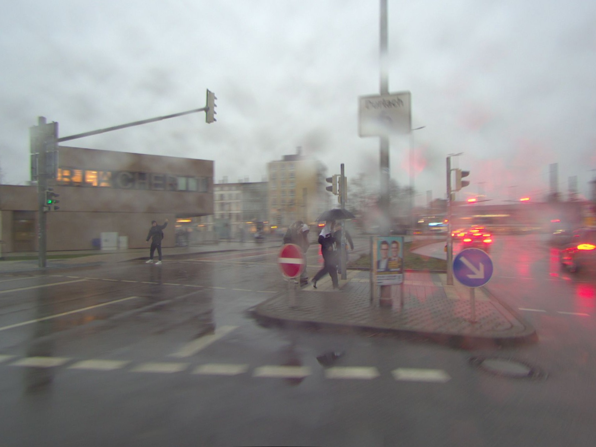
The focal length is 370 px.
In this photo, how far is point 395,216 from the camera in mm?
6866

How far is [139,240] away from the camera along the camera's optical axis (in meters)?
29.4

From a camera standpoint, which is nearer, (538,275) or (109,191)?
(538,275)

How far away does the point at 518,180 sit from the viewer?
220 inches

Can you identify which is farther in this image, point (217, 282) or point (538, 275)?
point (217, 282)

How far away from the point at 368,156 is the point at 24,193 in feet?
90.2

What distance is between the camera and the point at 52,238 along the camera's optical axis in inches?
1024

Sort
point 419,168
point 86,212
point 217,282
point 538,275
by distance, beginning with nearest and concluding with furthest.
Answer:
point 538,275, point 217,282, point 419,168, point 86,212

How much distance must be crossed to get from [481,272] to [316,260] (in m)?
2.57

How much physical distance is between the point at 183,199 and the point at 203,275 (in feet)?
87.3

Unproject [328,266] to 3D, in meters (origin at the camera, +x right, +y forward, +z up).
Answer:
(0.53, 6.54, -0.73)

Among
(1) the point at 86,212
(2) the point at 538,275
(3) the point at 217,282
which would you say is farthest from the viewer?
(1) the point at 86,212

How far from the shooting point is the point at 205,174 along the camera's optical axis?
1293 inches

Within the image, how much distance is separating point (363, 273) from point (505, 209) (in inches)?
93.6

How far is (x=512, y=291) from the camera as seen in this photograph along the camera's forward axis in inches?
217

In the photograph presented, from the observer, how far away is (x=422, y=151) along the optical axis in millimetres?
6855

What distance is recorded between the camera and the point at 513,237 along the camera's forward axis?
219 inches

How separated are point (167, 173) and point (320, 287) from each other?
27402 millimetres

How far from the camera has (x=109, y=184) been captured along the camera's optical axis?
28.3 metres

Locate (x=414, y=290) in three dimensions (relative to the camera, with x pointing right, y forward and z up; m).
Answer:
(1.86, 6.00, -1.04)

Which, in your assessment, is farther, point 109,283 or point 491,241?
point 109,283

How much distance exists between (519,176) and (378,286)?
2.69m

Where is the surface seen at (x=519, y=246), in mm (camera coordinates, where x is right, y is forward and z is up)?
(3241, 5553, -317)
